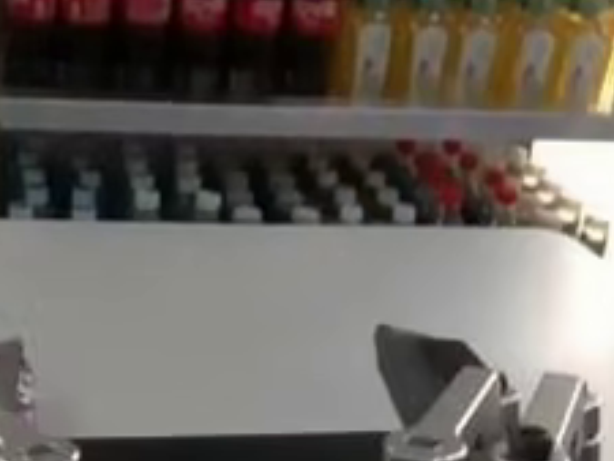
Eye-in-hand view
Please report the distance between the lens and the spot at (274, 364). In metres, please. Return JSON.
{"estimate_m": 0.477}

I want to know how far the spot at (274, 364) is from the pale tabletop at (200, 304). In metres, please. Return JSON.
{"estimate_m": 0.068}

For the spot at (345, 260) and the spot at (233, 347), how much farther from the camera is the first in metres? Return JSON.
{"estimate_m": 0.115}

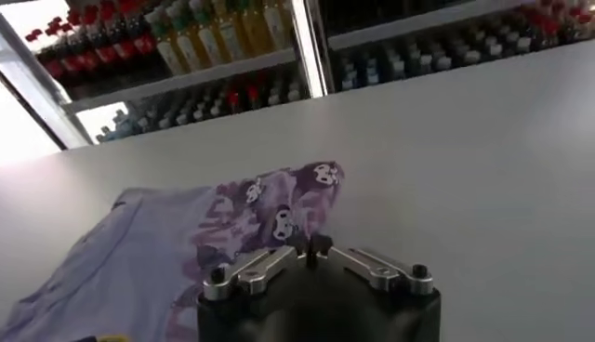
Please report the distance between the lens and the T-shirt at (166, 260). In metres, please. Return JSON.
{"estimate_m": 0.281}

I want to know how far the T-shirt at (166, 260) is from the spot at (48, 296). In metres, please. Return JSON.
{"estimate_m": 0.119}

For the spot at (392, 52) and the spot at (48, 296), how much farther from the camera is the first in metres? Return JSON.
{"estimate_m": 0.746}

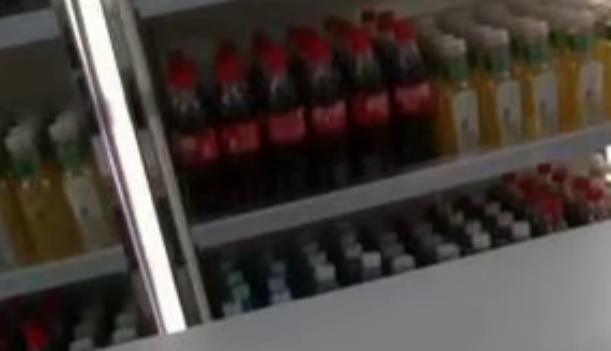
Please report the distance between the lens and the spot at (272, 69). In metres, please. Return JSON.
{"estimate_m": 1.136}

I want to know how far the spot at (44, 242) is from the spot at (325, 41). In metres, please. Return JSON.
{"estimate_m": 0.541}

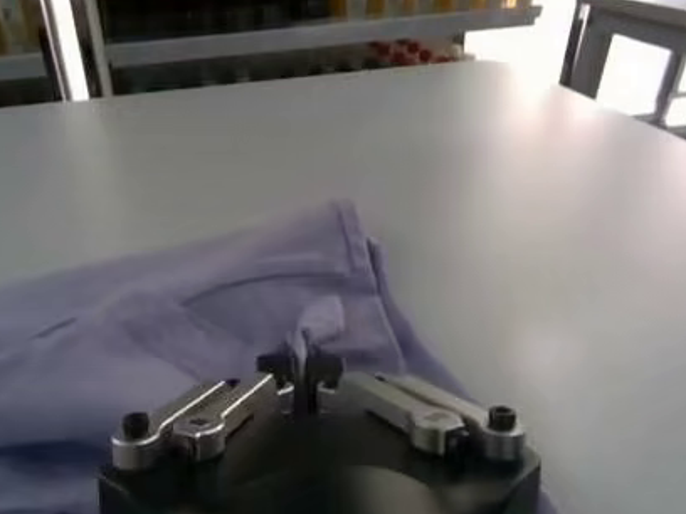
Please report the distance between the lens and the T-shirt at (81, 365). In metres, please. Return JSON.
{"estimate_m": 0.232}

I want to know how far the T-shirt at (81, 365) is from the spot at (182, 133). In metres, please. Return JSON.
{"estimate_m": 0.254}

